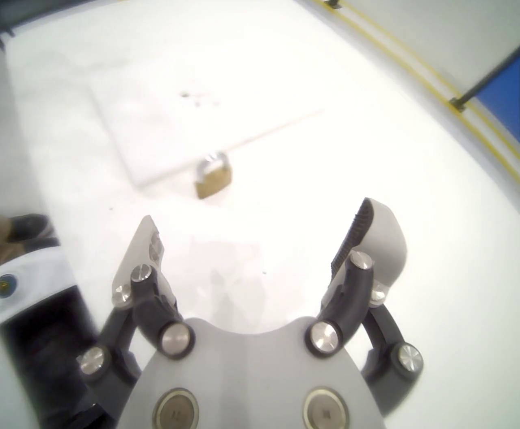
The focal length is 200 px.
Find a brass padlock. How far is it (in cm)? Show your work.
Location: (213, 172)
Opposite edges: (196, 179), (230, 168)
Apparent size = √((230 − 196)² + (179 − 168)²) = 36 px
True size ≈ 3.9 cm
Distance = focal length × true size ÷ apparent size = 200 × 3.9 ÷ 36 = 21.7 cm
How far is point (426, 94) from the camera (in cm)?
139.3
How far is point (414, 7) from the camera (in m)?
1.334
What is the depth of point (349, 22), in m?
1.622
